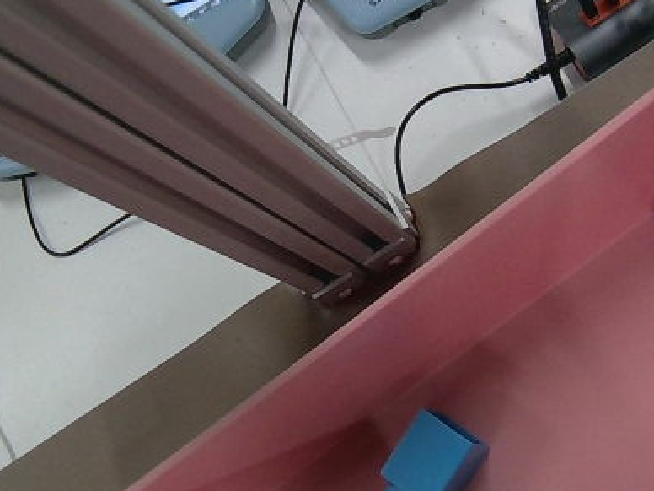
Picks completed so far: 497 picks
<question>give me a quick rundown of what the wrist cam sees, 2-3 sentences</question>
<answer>A grooved metal post comes down across a white surface and ends at a brownish strip next to a pink bin or tray. A blue block-like object sits inside the pink container. Black cables and a few pale blue devices are partly visible in the background.</answer>
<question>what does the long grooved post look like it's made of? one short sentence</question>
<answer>It looks like extruded metal, probably aluminium.</answer>
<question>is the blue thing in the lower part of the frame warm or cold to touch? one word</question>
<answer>Unknown</answer>
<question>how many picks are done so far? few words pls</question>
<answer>497 picks done</answer>
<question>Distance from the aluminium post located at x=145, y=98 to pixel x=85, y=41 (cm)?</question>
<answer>3 cm</answer>
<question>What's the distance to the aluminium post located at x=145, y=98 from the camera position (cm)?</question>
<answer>25 cm</answer>
